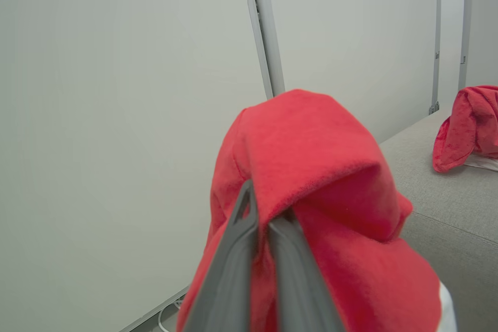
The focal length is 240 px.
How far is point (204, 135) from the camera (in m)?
0.657
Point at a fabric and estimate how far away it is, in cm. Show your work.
Position in the image: (480, 139)
Edges: (489, 85), (490, 169)
Size in pixels = √((490 − 489)² + (169 − 85)²) = 84 px
Real size ≈ 14.8 cm
Depth = focal length × real size ÷ size in pixels = 240 × 14.8 ÷ 84 = 42.3 cm
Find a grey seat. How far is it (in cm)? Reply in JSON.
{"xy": [496, 223], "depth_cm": 34.7}
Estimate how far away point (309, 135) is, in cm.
9.7
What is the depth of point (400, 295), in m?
0.093
